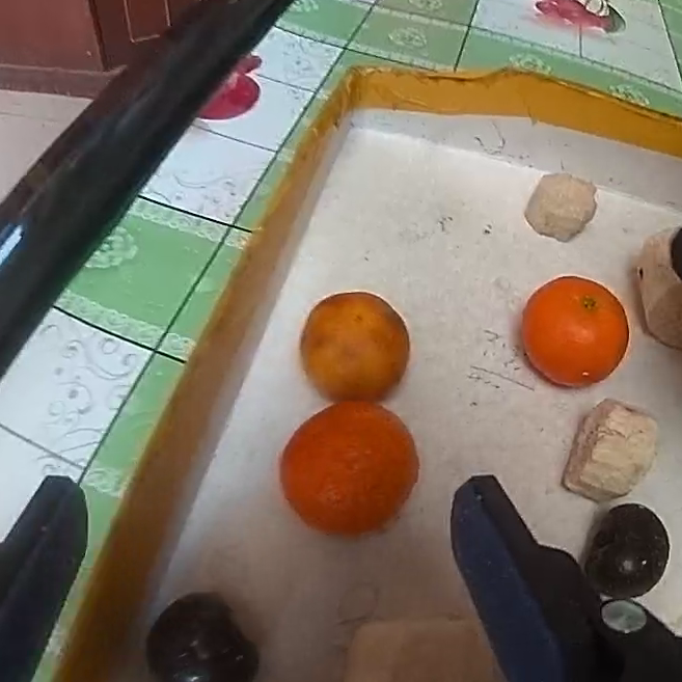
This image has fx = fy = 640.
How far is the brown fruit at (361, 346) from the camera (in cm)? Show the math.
Actual size ≈ 3.1 cm
Edges: (300, 346), (409, 346)
Size in the image = 409 - 300 = 109 px
Depth = focal length * actual size / size in the image = 640 * 3.1 / 109 = 18.2 cm
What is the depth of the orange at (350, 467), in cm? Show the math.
Actual size ≈ 3.5 cm
Edges: (301, 517), (399, 419)
Size in the image = sqrt((399 - 301)^2 + (517 - 419)^2) = 139 px
Depth = focal length * actual size / size in the image = 640 * 3.5 / 139 = 16.1 cm
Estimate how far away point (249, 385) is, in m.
0.20
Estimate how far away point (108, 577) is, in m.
0.13
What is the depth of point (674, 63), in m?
0.32
